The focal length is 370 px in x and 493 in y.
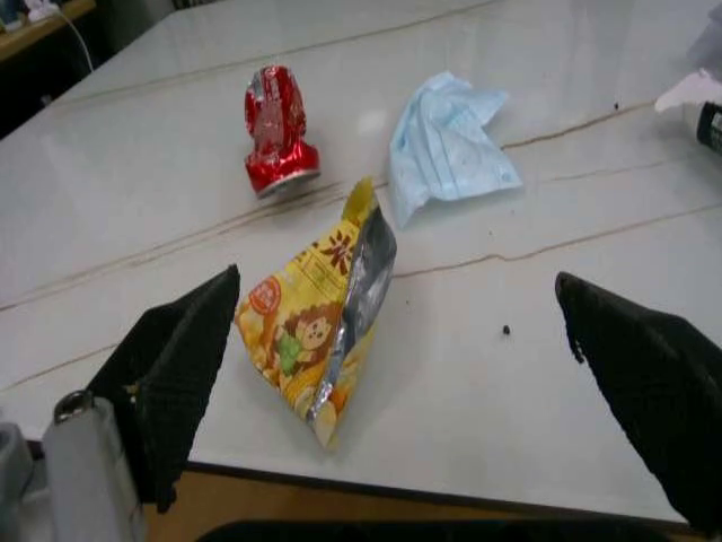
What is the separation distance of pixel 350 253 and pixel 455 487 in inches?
4.08

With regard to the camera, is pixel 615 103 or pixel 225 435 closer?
pixel 225 435

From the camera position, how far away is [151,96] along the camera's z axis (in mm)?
523

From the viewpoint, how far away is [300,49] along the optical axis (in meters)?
0.523

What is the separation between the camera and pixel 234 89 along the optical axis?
1.570ft

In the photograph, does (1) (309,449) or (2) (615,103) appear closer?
(1) (309,449)

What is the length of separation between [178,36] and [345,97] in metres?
0.507

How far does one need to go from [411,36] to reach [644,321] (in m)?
0.453

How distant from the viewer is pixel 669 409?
0.076 meters

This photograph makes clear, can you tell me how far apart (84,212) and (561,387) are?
420 millimetres

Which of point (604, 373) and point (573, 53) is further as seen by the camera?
point (573, 53)

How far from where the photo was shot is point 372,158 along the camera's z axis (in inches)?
12.39

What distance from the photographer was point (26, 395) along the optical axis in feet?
0.743

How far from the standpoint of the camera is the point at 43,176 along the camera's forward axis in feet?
1.399

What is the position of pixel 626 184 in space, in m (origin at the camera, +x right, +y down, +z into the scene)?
(0.177, -0.042, 0.238)

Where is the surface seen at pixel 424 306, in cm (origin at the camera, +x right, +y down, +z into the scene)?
(3.8, 1.6, 21.1)

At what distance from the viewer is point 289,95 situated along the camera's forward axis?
311 mm
